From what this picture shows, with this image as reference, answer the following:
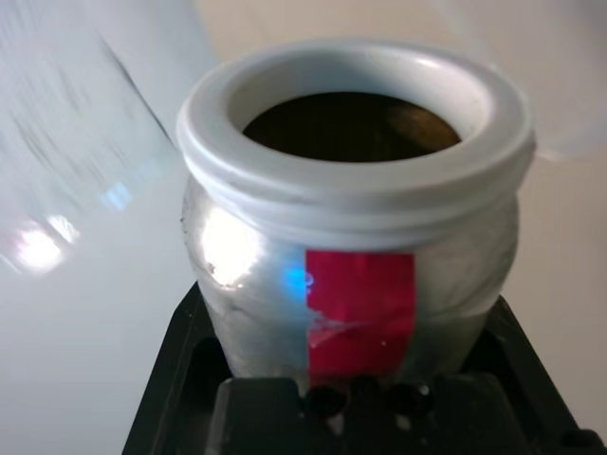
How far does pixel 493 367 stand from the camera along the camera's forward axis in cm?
8.0

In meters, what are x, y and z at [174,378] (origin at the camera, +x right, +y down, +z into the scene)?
(-0.025, 0.029, 0.073)

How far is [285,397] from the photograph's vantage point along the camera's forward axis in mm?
61

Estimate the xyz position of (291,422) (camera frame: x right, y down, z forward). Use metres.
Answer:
(-0.002, 0.030, 0.058)

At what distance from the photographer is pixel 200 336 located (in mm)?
80

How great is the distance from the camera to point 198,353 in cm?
7.9

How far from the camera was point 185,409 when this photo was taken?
7.1cm

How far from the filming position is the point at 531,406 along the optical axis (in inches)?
2.69

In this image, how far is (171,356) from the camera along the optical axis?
0.078 meters

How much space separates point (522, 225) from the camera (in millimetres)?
232

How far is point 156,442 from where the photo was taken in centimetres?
6.4
